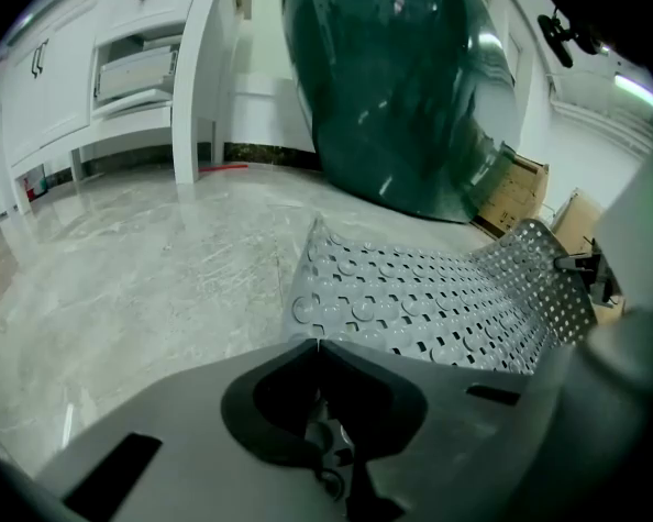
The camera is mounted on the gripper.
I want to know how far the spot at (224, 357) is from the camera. 89 mm.
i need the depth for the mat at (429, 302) 171 mm.
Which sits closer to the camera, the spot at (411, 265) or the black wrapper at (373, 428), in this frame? Not in this picture.
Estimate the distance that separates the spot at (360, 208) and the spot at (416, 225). 164 mm.
